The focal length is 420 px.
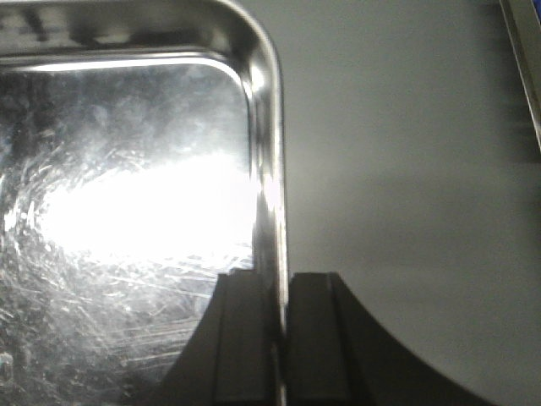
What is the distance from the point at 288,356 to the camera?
8.1cm

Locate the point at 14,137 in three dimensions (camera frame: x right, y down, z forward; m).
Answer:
(-0.096, -0.020, 0.158)

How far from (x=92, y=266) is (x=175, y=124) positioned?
0.194 feet

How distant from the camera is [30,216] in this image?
5.98 inches

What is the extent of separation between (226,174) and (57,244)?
6.5 centimetres

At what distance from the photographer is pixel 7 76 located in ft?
0.526

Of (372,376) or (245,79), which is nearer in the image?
(372,376)

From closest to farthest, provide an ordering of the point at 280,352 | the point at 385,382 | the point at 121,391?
the point at 385,382
the point at 280,352
the point at 121,391

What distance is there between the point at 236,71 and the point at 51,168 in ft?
0.257

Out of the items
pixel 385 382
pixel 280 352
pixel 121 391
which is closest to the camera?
pixel 385 382

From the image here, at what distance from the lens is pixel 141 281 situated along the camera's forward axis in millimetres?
147

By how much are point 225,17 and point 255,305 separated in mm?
103

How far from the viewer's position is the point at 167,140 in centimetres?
15.9

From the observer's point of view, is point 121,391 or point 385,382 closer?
point 385,382

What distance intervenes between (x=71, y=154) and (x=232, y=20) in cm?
7.7

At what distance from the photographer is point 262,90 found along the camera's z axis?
0.157 m

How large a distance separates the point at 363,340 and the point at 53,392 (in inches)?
4.58

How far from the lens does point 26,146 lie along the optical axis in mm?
158

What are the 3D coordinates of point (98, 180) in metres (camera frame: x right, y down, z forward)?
(-0.063, -0.003, 0.154)

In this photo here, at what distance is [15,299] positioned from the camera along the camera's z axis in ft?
0.480

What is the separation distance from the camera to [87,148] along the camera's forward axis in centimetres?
15.6

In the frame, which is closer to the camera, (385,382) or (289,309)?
(385,382)

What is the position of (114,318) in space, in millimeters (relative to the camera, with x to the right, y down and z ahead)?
(-53, 44, 143)
